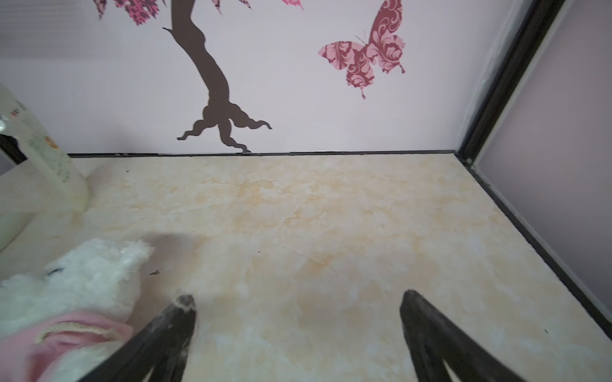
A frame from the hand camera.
The 3D distance between point (412, 42) and point (301, 284) comes to 47.9 centimetres.
In the depth comparison of point (280, 182) and point (440, 338), the closer one is point (440, 338).
The camera depth at point (371, 81) is 48.0 centimetres.
A straight line from point (280, 182) to point (317, 22) would be 30.7 centimetres long.
In the depth comparison of point (412, 42) and point (301, 284), the closer one is point (301, 284).
Relative to the camera, point (292, 129) sits at a depth of 54.6 centimetres.
Seen from the camera, point (317, 22) lies at a depth of 42.1 centimetres.
The vector from point (292, 129) to point (371, 81) has a length of 21.0 centimetres.
